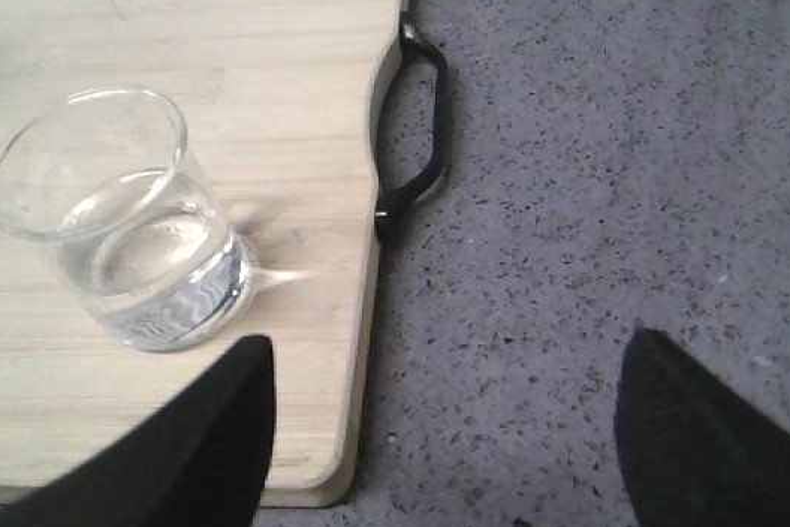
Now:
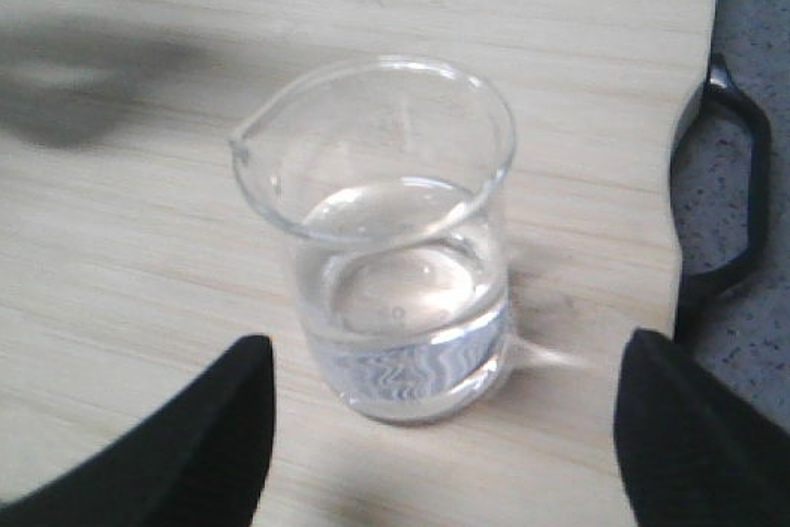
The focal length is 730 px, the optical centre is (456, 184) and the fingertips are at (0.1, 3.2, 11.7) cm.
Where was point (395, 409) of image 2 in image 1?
[168, 341]
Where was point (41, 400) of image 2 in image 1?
out of view
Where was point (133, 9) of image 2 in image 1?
out of view
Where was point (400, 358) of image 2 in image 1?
[160, 304]
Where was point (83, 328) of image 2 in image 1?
out of view
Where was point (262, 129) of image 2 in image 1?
out of view
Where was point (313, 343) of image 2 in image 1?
[92, 312]
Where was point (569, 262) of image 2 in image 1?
[295, 204]
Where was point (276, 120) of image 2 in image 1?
[5, 160]
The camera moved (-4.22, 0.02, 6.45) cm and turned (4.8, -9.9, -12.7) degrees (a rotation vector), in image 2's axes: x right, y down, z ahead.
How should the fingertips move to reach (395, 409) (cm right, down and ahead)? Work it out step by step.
Same point in image 1: (168, 341)
Lens distortion: small
With the camera's turn undone = (168, 341) rotated by (-4.8, 9.9, 12.7) degrees = (269, 344)
Disparity in x = 269 - 395 = -126 px
Pixels from centre = 269 - 456 = -187 px
Depth = (focal length * move right - pixels from centre * move ahead) / disparity = (730 * (-4.22) - (-187) * 6.45) / (-126) = (-3080.6 - (-1206.15)) / (-126) = -1874.45 / (-126) = 14.9 cm
Right of the camera = (x - centre x) * depth / focal length = (395 - 456) * 14.9 / 730 = -1.2 cm
Down from the camera = (y - centre y) * depth / focal length = (409 - 184) * 14.9 / 730 = 4.6 cm
From the fingertips = (right, down, depth) - fingertips = (-1.2, 4.6, 14.9) - (0.1, 3.2, 11.7) = (-1.3, 1.4, 3.2) cm
Is that point where the fingertips would close? no
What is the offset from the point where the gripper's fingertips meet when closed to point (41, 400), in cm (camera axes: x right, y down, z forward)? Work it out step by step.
Same point in image 1: out of view, so can't triangulate
Depth by eye ≈ 16.7 cm
Right of the camera = (x - centre x) * depth / focal length = (41 - 456) * 16.7 / 730 = -9.5 cm
Down from the camera = (y - centre y) * depth / focal length = (400 - 184) * 16.7 / 730 = 4.9 cm
From the fingertips = (right, down, depth) - fingertips = (-9.5, 4.9, 16.7) - (0.1, 3.2, 11.7) = (-9.6, 1.7, 5.0) cm
Is that point where the fingertips would close? no
